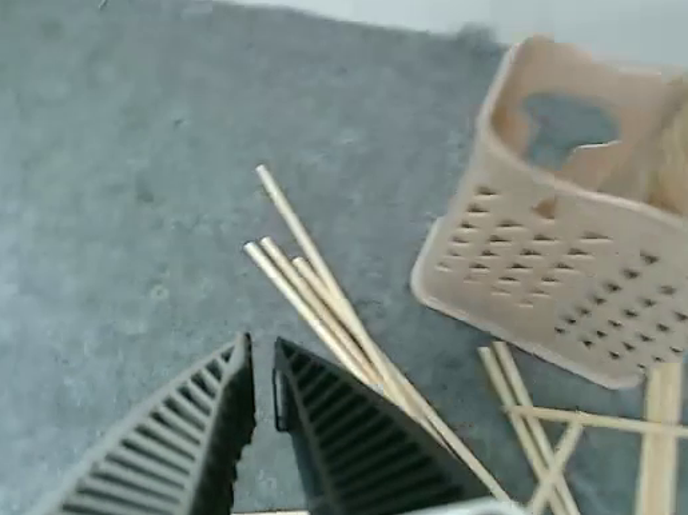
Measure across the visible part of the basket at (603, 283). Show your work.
True size ≈ 17.0 cm
Opposite edges: (551, 362), (672, 78)
Size in pixels = √((672 − 551)² + (362 − 78)²) = 309 px
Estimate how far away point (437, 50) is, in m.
0.484
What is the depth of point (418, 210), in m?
0.414
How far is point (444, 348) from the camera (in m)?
0.365
